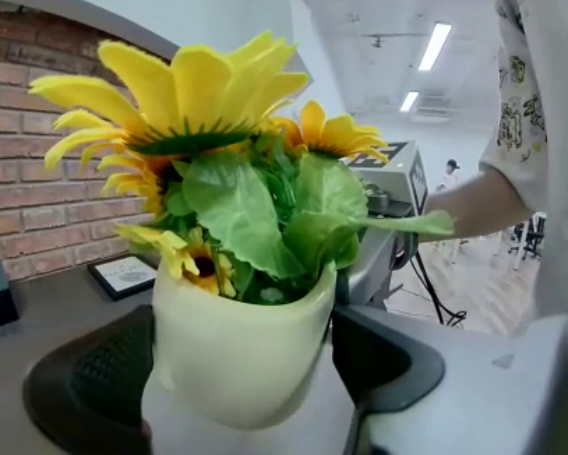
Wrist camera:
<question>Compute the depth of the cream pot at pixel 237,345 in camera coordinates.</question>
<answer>Roughly 8.2 cm from the viewpoint.</answer>
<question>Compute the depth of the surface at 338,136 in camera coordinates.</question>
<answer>Roughly 11.1 cm from the viewpoint.</answer>
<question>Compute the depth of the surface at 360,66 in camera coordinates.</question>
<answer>Roughly 293.5 cm from the viewpoint.</answer>
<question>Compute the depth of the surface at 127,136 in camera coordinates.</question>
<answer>Roughly 6.7 cm from the viewpoint.</answer>
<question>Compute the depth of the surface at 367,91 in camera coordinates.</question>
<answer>Roughly 387.2 cm from the viewpoint.</answer>
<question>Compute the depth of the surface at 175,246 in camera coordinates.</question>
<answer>Roughly 7.7 cm from the viewpoint.</answer>
